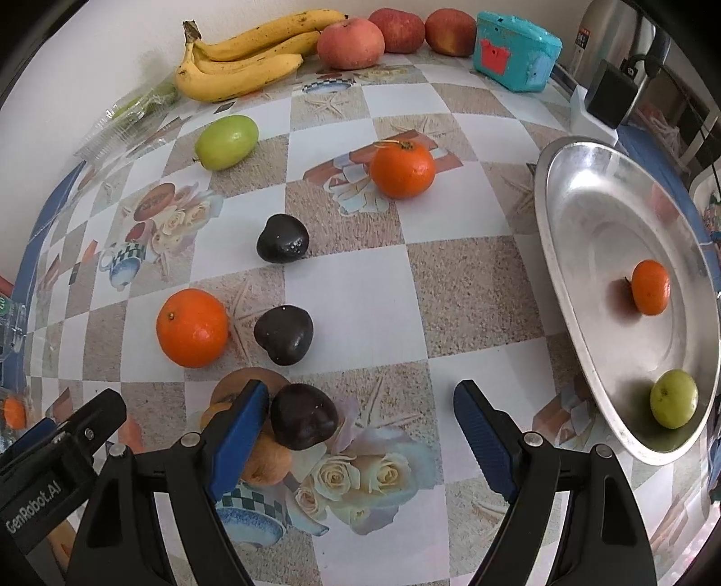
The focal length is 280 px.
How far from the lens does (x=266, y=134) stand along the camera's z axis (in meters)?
0.186

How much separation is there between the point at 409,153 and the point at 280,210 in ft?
0.277

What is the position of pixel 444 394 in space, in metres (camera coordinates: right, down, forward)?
(0.039, 0.039, 0.119)

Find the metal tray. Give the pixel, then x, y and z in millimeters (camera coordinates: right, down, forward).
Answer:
(586, 253), at (148, -37, 132)

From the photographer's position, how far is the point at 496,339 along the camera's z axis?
0.124 meters

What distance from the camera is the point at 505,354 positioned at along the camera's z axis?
12.2 centimetres

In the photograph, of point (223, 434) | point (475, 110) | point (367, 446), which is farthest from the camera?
point (475, 110)

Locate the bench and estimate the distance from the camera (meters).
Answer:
(361, 298), 0.137 meters

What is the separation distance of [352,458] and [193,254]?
15.5 cm

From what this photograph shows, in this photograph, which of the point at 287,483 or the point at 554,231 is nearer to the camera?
the point at 287,483

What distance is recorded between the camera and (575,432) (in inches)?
4.08

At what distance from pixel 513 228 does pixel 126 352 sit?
26.5 cm

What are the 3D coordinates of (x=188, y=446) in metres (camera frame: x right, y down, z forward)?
(-0.052, 0.041, 0.065)

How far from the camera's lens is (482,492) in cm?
10.2

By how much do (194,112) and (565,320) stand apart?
1.319 ft

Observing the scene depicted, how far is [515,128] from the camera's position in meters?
0.170

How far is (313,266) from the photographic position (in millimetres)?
145

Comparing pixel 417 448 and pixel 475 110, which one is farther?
pixel 475 110

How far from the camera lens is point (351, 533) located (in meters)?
0.101

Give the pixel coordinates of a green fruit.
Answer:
(674,398)

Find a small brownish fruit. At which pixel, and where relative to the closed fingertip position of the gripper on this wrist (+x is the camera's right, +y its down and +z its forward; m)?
[304,417], offset (-0.023, 0.006, -0.028)
